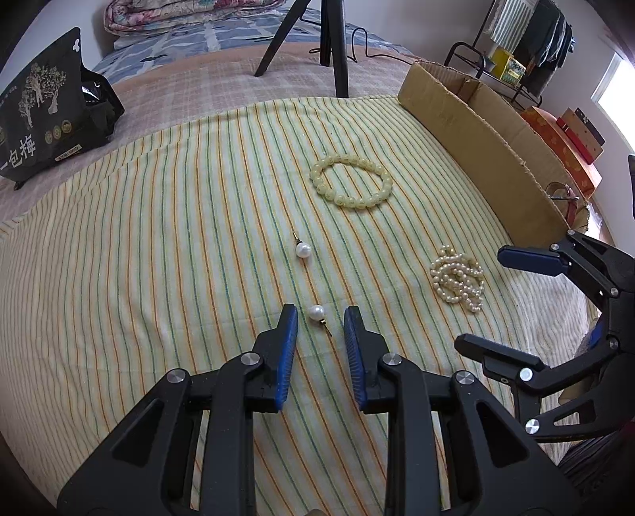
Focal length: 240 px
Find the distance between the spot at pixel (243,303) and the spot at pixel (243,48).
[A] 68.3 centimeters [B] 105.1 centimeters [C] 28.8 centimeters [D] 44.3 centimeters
[D]
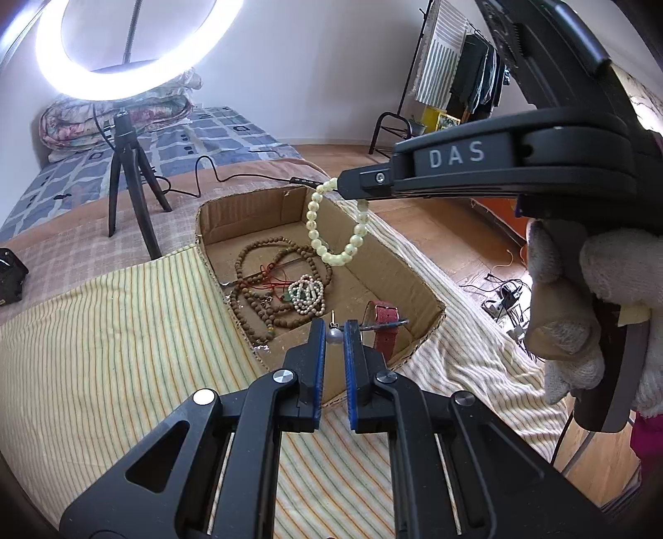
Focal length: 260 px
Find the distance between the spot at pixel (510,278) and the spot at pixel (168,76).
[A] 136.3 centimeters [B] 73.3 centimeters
[A]
